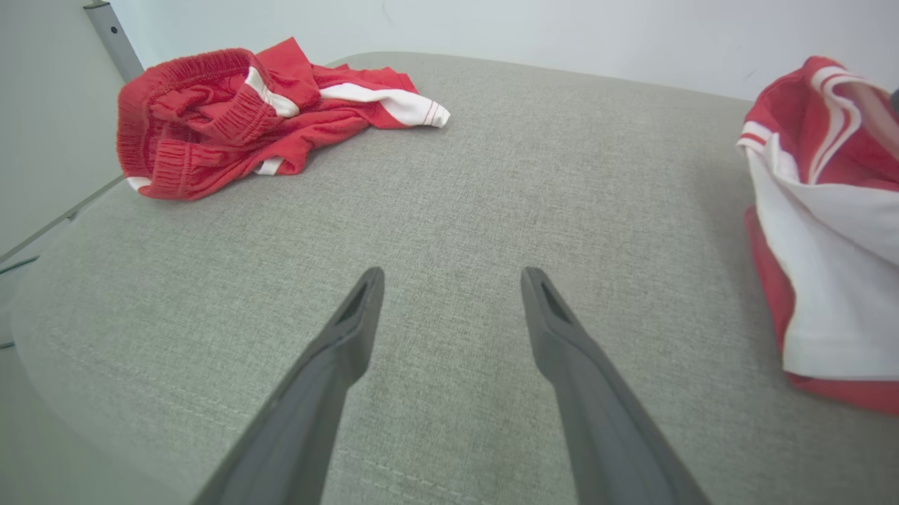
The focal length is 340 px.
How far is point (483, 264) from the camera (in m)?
0.184
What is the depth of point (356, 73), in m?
0.315
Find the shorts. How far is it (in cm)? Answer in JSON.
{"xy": [231, 119], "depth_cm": 19.7}
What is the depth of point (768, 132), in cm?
17.6
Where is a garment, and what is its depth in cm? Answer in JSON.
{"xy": [829, 280], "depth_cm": 13.9}
